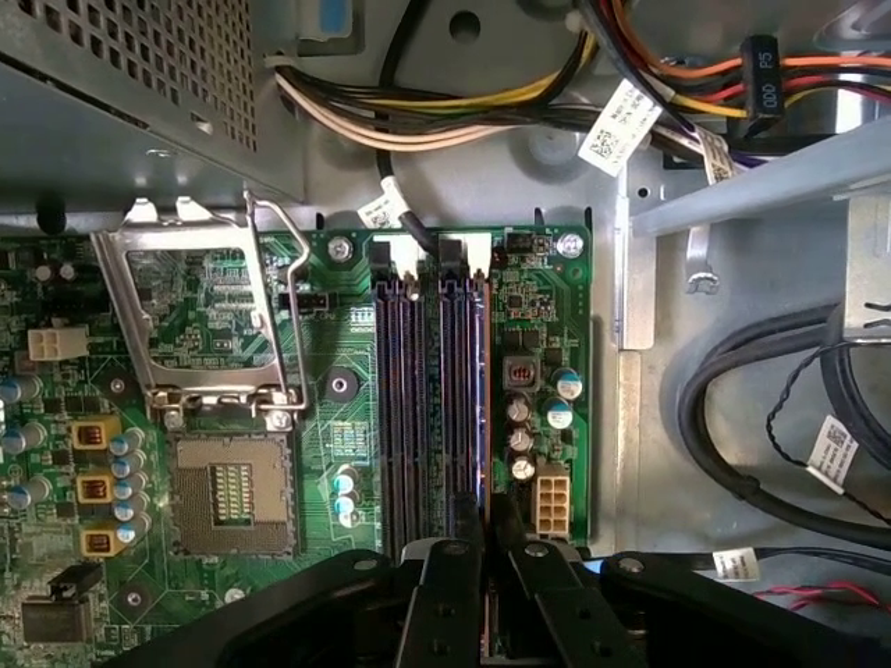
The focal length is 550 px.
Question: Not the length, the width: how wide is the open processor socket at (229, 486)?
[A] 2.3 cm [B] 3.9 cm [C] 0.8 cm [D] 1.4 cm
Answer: [B]

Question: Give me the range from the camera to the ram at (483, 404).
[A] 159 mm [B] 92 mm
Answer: [A]

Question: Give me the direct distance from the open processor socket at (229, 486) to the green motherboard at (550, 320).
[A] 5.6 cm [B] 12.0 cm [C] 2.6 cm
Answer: [B]

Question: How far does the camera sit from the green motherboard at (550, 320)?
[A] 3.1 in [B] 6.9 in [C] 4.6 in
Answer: [B]

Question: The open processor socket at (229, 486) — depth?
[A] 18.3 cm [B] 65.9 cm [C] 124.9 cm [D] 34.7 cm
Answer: [A]

